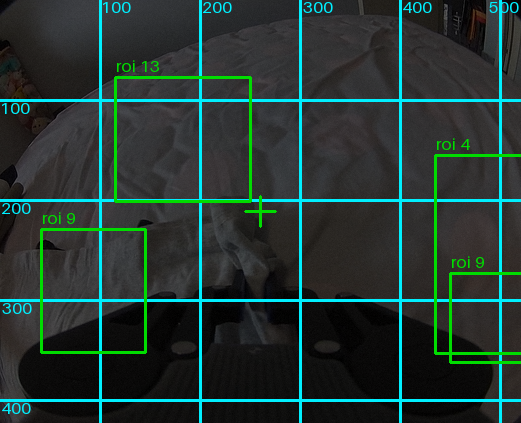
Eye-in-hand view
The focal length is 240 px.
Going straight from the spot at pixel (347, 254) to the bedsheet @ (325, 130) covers 13.5 cm.
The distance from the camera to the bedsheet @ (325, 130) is 23.1 cm.
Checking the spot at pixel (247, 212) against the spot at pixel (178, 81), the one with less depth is the spot at pixel (247, 212).
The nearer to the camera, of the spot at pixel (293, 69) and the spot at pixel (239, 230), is the spot at pixel (239, 230).
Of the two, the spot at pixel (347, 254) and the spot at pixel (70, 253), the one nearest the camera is the spot at pixel (347, 254).
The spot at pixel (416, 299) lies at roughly 12.8 cm from the camera.
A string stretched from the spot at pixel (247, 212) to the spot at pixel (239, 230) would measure 1.7 cm.
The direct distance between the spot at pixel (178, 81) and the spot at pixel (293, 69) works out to 25.3 cm.
